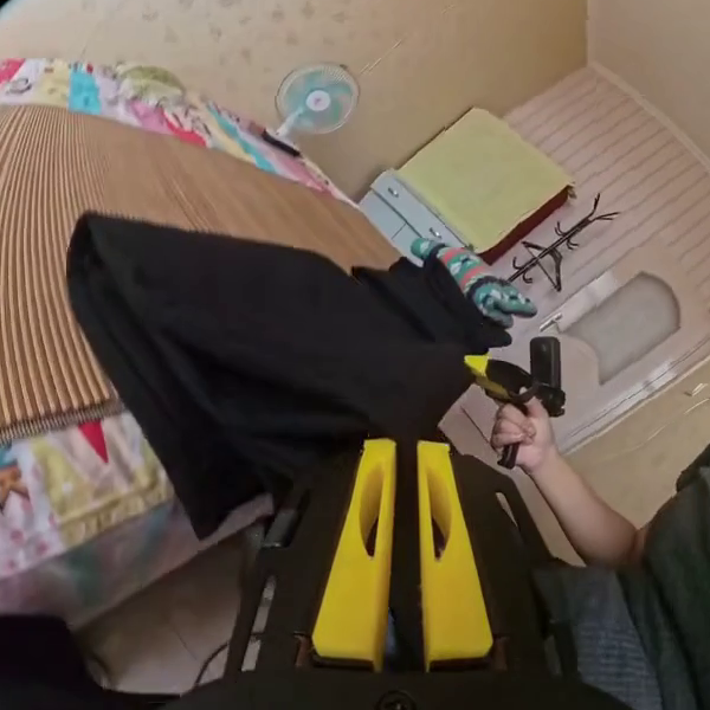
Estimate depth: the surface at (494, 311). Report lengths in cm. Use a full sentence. Measured from the camera, the surface at (494, 311) is 97.7 centimetres away.
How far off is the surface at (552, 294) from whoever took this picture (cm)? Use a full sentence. The surface at (552, 294) has a depth from the camera of 221.9 centimetres.
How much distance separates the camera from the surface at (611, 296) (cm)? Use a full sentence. The distance between the lens and the surface at (611, 296) is 201.6 centimetres.
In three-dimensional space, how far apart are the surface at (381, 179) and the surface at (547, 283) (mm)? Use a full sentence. Going straight from the surface at (381, 179) to the surface at (547, 283) covers 1467 millimetres.
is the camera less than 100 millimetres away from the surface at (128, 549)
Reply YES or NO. NO
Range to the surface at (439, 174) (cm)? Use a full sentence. Along the camera's viewing axis, the surface at (439, 174) is 239.1 centimetres out.
